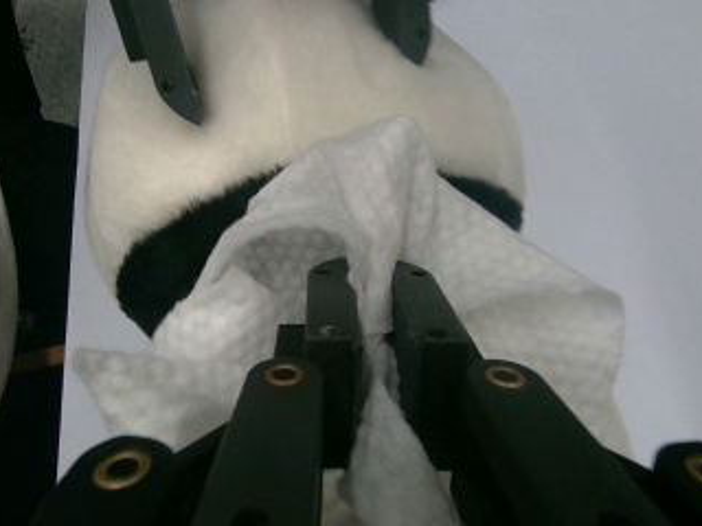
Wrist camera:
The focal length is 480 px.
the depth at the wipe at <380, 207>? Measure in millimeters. The wipe at <380, 207> lies at roughly 97 millimeters from the camera.
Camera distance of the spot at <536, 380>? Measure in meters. The spot at <536, 380> sits 0.070 meters from the camera.
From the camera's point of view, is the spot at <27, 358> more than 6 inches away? yes
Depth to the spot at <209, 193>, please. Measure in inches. The range from the camera to the spot at <209, 193> is 4.9 inches.
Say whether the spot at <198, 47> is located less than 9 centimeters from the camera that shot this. no
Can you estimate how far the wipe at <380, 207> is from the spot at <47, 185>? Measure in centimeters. The Euclidean distance from the spot at <47, 185> to the wipe at <380, 207> measures 31.5 centimeters.
